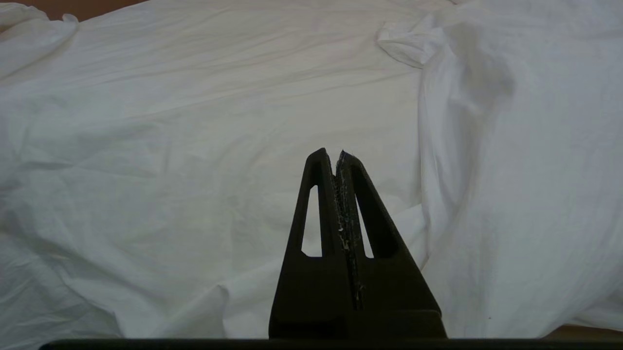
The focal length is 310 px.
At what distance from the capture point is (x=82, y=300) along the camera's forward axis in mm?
426

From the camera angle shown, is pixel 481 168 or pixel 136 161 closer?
pixel 481 168

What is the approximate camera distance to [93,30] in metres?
0.764

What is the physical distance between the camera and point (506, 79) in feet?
1.124

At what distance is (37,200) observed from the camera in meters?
0.393

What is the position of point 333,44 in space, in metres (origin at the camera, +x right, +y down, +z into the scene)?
(0.043, -0.274, 0.650)

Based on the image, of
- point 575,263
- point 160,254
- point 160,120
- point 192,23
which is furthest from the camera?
point 192,23

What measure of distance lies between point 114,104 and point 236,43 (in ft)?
1.064

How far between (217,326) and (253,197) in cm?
15.0

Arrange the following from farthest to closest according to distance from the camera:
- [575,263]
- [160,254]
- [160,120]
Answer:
[160,120]
[160,254]
[575,263]

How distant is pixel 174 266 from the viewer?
0.367m

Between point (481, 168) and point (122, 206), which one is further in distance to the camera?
point (122, 206)

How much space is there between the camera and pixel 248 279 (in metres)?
0.353

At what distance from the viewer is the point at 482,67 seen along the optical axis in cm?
38.8

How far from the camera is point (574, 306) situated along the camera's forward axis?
284mm

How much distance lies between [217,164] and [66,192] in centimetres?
19.6

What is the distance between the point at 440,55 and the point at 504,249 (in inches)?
12.06

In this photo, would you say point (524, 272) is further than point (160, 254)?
No

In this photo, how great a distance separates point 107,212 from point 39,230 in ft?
0.350

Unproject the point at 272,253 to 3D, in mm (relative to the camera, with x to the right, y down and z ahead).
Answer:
(-46, 90, 361)

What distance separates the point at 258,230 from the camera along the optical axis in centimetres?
36.6

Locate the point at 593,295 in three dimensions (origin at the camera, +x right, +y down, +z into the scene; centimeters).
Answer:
(26.0, 11.1, 28.6)

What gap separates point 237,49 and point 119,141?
1.109 ft
